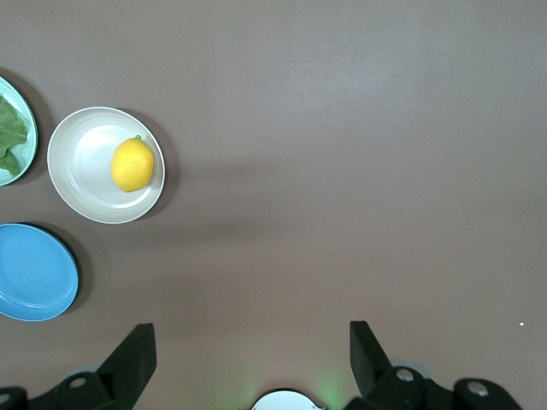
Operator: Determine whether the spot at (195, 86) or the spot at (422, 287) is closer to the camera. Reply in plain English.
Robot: It looks like the spot at (195, 86) is nearer.
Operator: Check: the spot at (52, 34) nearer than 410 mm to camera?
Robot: No
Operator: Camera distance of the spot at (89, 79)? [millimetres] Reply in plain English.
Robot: The camera is 544 mm from the spot at (89, 79).
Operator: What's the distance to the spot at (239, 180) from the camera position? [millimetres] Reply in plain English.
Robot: It's roughly 581 mm from the lens.
